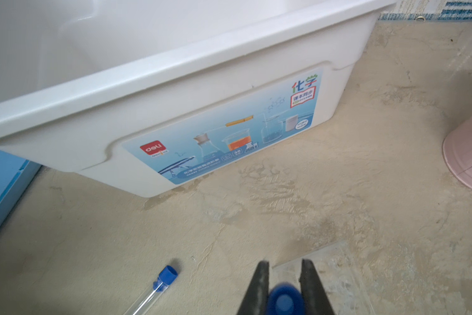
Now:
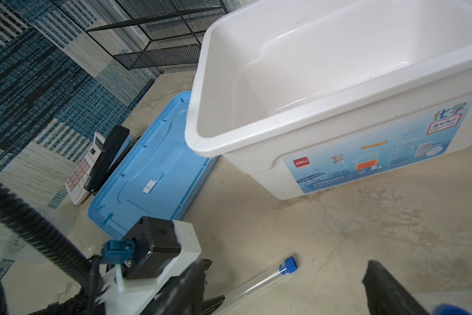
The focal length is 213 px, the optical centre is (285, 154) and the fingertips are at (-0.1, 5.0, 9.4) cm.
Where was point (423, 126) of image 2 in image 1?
[284, 99]
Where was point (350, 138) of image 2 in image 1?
[209, 114]
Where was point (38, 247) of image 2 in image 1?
out of view
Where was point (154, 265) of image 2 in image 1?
out of view
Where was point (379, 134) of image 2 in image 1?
[241, 108]
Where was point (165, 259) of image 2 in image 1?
out of view
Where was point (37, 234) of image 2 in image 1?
out of view
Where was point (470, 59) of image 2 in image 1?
[304, 23]
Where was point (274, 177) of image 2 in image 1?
[120, 172]
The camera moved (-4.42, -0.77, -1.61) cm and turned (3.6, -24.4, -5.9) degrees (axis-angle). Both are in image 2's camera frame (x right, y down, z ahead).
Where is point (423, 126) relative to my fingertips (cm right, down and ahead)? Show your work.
Same point in image 1: (284, 99)
Lens distortion: small
With the camera's turn undone = (284, 99) rotated by (-3.6, 24.4, 5.9) degrees = (385, 114)
Disparity in x = 385 − 423 = -38 px
Pixels from centre = 385 − 285 = 100 px
Depth = (focal length × move right − pixels from centre × move ahead) / disparity = (213 × (-4.42) − 100 × (-1.61)) / (-38) = (-941.46 − (-161)) / (-38) = -780.46 / (-38) = 20.5 cm
Right of the camera ≈ 13.3 cm
Down from the camera ≈ -2.5 cm
Offset = (right, down, depth) − fingertips = (13.3, -2.5, 20.5) − (-0.1, 5.0, 9.4) = (13.4, -7.5, 11.1) cm
If I closed now, would that point be between the fingertips? no
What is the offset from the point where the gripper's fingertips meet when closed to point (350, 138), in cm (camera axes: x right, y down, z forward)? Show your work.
Same point in image 1: (209, 114)
Lens distortion: small
With the camera's turn undone = (209, 114) rotated by (-3.6, 24.4, 5.9) degrees = (306, 127)
Disparity in x = 306 − 350 = -44 px
Pixels from centre = 306 − 285 = 21 px
Depth = (focal length × move right − pixels from centre × move ahead) / disparity = (213 × (-4.42) − 21 × (-1.61)) / (-44) = (-941.46 − (-33.81)) / (-44) = -907.65 / (-44) = 20.6 cm
Right of the camera = (x − centre x) × depth / focal length = (350 − 285) × 20.6 / 213 = 6.3 cm
Down from the camera = (y − centre y) × depth / focal length = (138 − 154) × 20.6 / 213 = -1.5 cm
Offset = (right, down, depth) − fingertips = (6.3, -1.5, 20.6) − (-0.1, 5.0, 9.4) = (6.4, -6.5, 11.2) cm
If I closed now, would that point be between the fingertips? no
